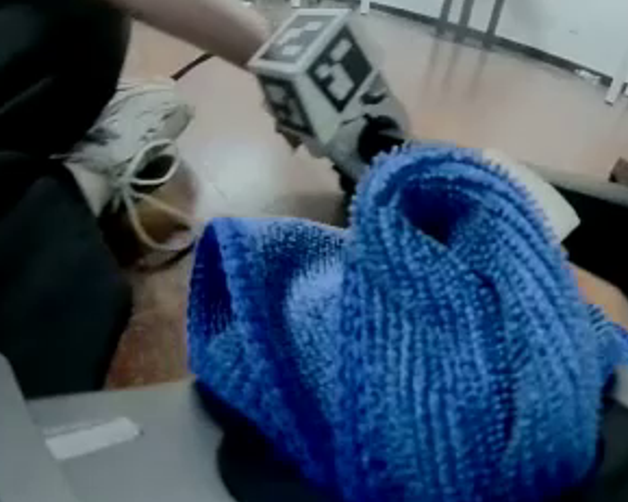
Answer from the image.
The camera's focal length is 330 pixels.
How far from the camera would you say the bunched blue microfiber cloth near column 413, row 322 is?
=> Close to 0.066 metres.
Which would the camera see as farther away: the point at column 529, row 55 or the point at column 509, row 355?
=> The point at column 529, row 55, I'd say.
closer one? the point at column 446, row 211 / the point at column 429, row 9
=> The point at column 446, row 211, it seems.
Quick one: the point at column 566, row 463 nearer the lens than the point at column 324, row 209? True or false?
=> true
Please report the distance between the lens and the point at column 596, row 48.
=> The depth is 1.477 metres.
The bunched blue microfiber cloth near column 413, row 322 from the point at column 324, row 209, distance?
=> Close to 0.324 metres.
